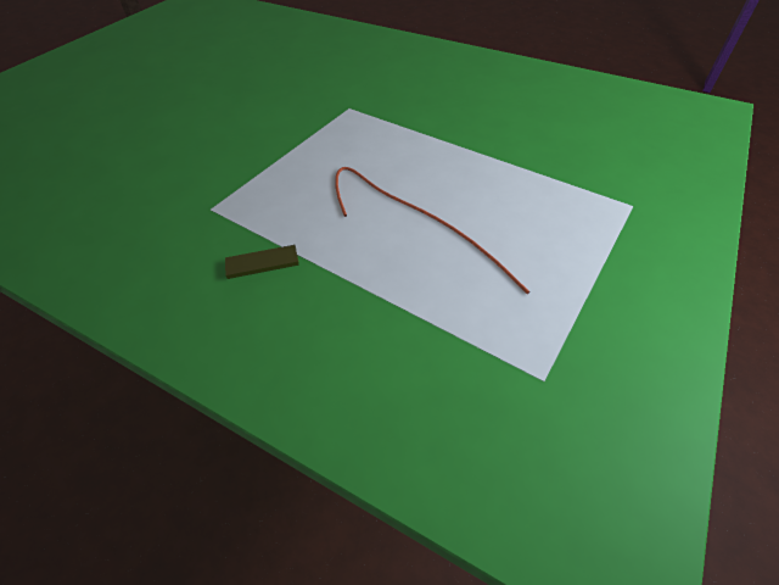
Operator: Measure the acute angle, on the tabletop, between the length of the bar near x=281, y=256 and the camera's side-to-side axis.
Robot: 15 deg.
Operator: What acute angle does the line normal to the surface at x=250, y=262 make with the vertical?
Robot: 0 deg.
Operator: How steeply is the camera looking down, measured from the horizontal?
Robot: 50 deg.
